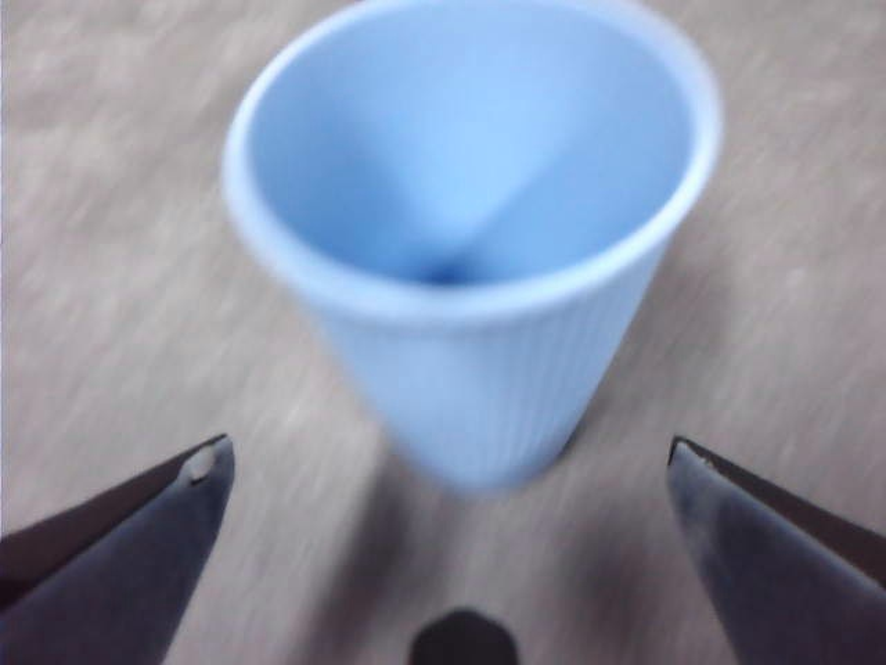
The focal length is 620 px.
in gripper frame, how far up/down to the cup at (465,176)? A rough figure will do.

up by 0.05 meters

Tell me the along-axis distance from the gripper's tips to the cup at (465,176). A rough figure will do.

0.05 meters

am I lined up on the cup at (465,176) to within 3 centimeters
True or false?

false

